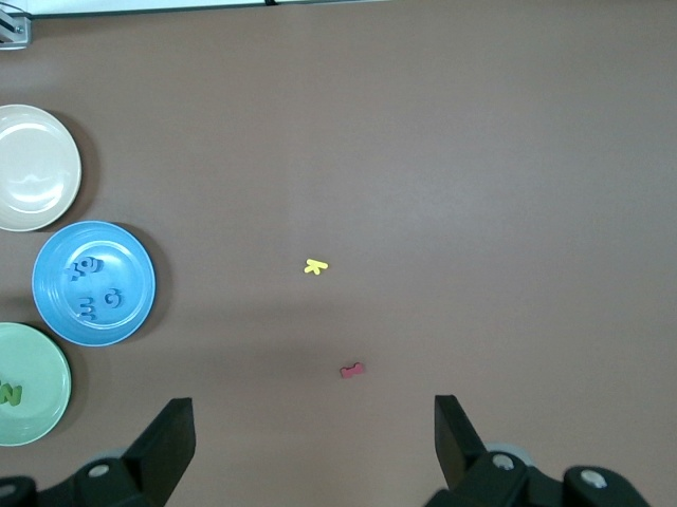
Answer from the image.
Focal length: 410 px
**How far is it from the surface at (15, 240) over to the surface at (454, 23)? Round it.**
78 centimetres.

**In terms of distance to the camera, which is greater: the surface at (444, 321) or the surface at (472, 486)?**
The surface at (444, 321).

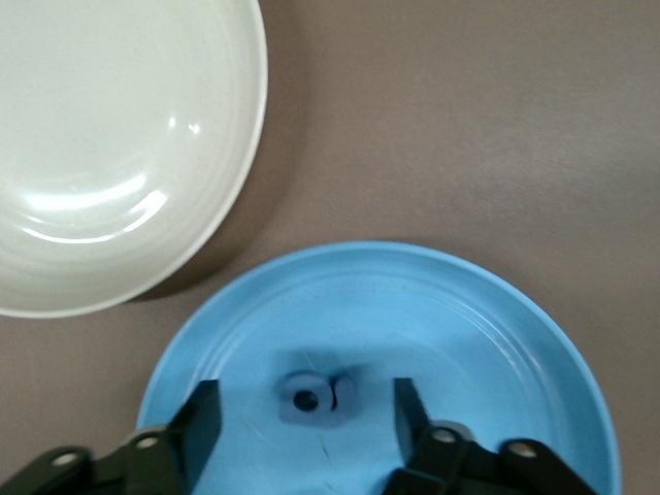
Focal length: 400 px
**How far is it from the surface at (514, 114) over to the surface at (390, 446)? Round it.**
16 centimetres.

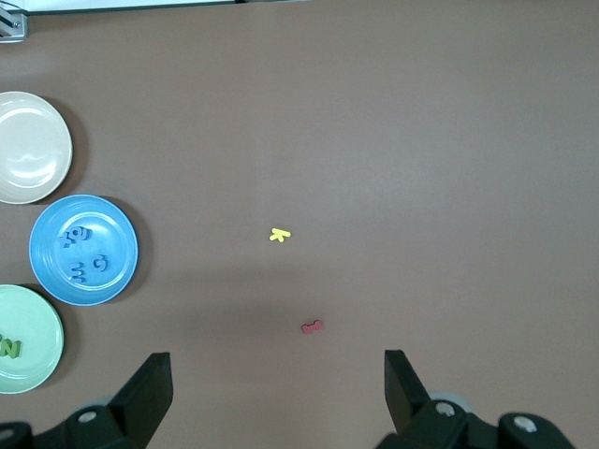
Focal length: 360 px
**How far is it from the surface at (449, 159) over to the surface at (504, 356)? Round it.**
36 centimetres.

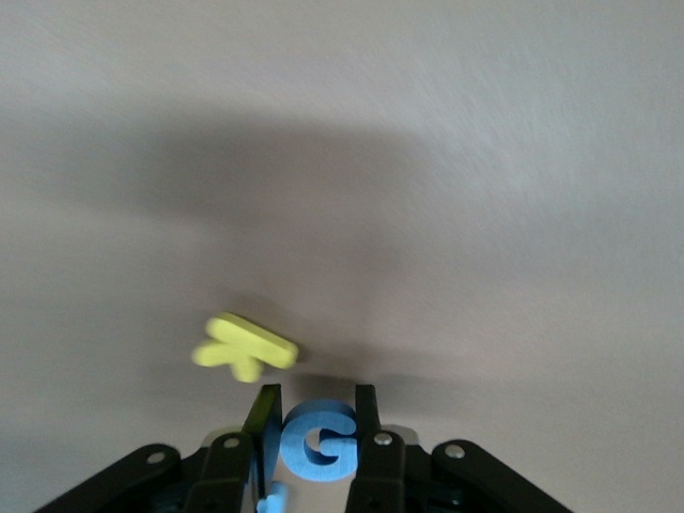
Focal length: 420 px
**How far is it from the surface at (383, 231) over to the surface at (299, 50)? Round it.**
7 centimetres.

